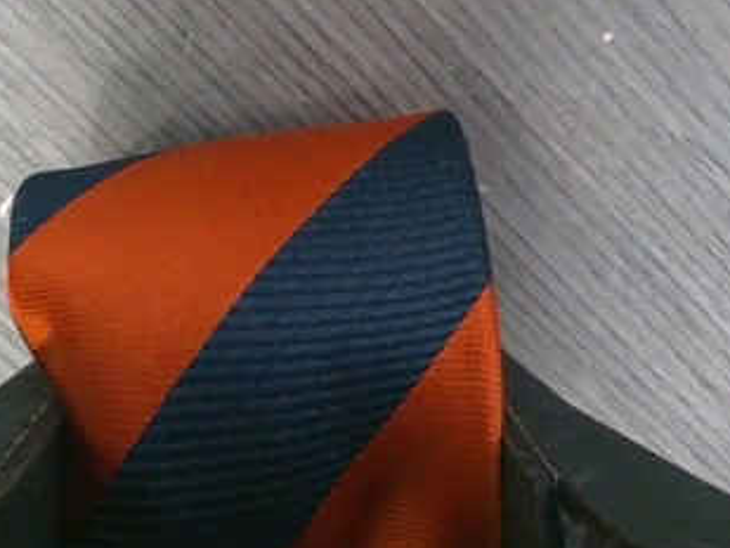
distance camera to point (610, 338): 15.4 cm
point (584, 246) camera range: 14.8 cm
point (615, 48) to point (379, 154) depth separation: 2.5 cm
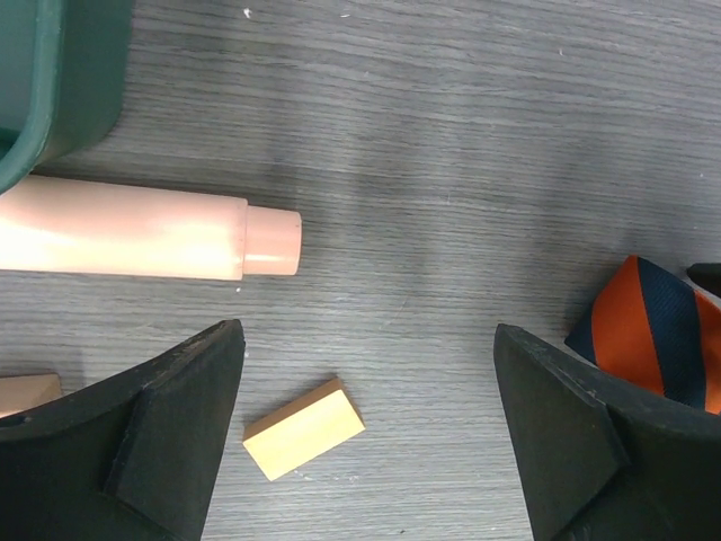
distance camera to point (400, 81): 19.6 cm
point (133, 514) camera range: 8.4 cm
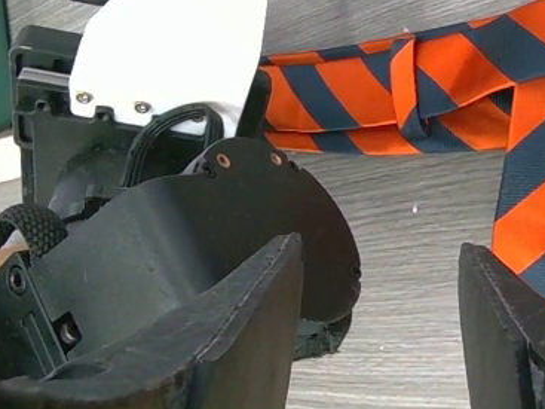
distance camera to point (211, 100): 23.5 cm
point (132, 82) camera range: 22.8 cm
